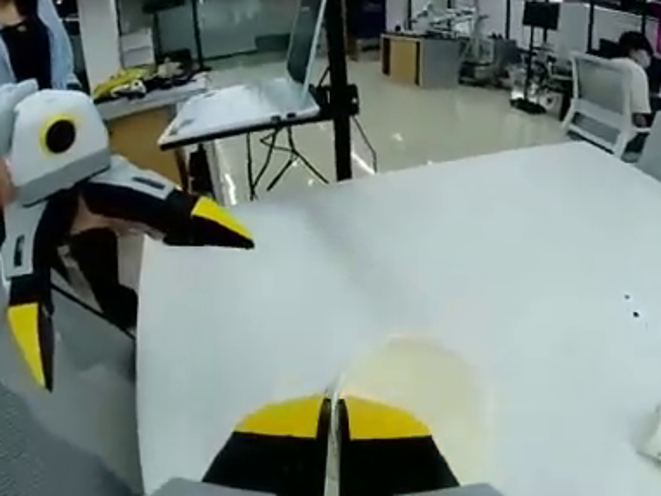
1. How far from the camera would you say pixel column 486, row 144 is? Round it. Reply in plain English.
The camera sees pixel column 486, row 144 at a depth of 2.94 meters.
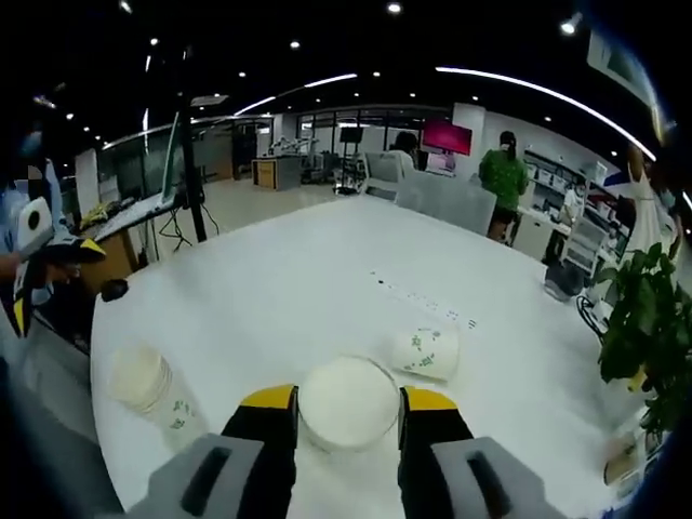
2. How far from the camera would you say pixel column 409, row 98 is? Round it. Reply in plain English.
The camera sees pixel column 409, row 98 at a depth of 4.12 meters.
